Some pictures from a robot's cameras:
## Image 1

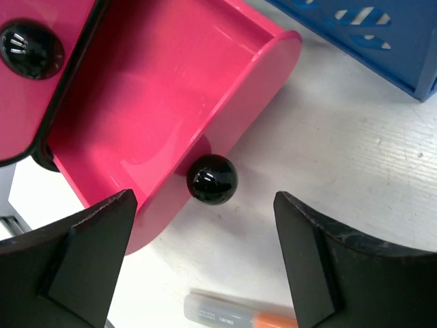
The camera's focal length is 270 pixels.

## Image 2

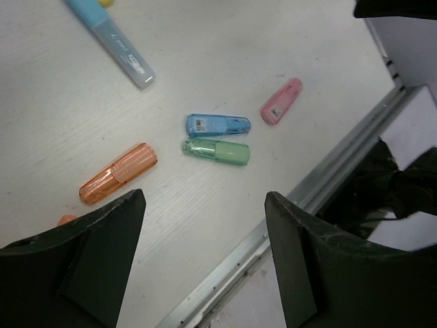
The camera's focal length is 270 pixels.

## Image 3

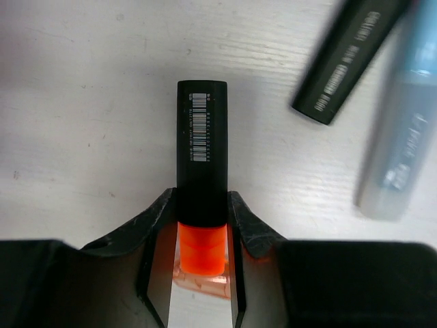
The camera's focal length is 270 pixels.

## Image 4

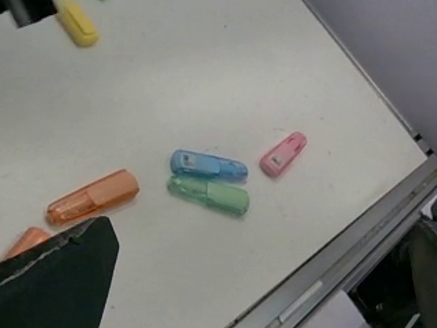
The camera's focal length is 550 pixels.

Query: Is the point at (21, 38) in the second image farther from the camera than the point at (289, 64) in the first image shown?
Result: Yes.
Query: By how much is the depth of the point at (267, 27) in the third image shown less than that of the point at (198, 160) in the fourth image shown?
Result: 41.9 cm.
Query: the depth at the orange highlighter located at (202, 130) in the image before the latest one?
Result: 13.0 cm.
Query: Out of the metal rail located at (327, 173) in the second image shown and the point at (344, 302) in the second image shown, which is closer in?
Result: The point at (344, 302) in the second image shown.
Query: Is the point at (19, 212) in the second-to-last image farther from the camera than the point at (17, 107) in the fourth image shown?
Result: No.
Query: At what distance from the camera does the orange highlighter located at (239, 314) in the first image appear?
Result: 22.5 cm.
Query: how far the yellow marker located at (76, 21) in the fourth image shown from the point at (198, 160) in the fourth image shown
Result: 18.8 cm.
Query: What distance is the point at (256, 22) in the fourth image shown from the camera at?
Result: 74.9 cm.
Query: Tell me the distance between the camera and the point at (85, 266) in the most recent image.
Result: 13.4 cm.
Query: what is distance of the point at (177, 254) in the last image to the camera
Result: 50.2 cm.
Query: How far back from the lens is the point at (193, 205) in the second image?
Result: 31.7 cm.
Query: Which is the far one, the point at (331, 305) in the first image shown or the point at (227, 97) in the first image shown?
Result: The point at (227, 97) in the first image shown.
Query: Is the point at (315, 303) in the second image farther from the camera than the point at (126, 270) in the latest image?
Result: No.
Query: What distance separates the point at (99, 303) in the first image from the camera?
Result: 10.7 cm.
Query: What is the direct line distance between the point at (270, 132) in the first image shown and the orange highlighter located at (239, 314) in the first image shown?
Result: 15.6 cm.
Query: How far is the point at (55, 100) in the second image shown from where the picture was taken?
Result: 26.2 cm.
